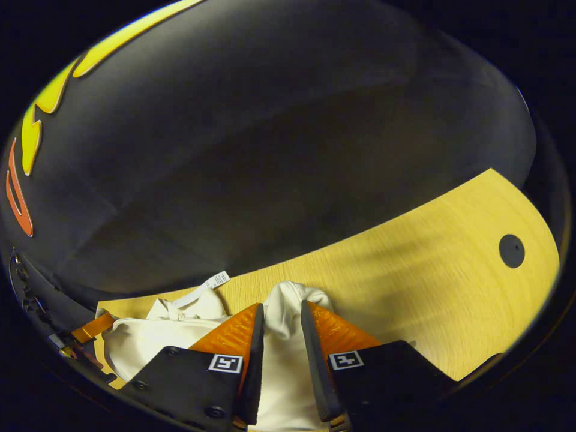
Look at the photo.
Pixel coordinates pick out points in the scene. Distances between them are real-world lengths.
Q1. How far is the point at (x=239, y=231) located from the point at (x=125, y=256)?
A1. 22.5 centimetres

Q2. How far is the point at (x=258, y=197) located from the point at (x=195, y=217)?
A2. 7.9 centimetres

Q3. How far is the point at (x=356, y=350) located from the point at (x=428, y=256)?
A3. 17.7 centimetres

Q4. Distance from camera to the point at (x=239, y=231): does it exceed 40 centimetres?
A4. nope

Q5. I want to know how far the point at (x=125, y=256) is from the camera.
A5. 23.4 centimetres

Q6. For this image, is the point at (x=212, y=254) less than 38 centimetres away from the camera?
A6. yep

